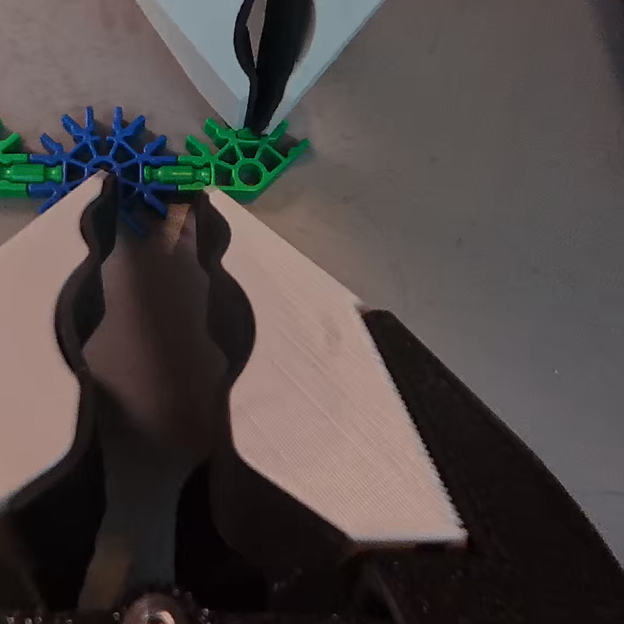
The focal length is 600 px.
1. Given 40 mm, is pixel (571,531) nearer the camera than that? (yes/no)
no
2. Is it the case that pixel (163,95) lies farther from the camera than pixel (311,554)? (yes/no)
yes
3. farther from camera: pixel (349,84) or pixel (263,588)?
pixel (349,84)
4. From this vantage point, how far off is pixel (357,487) in millimetres? Just the number.
74
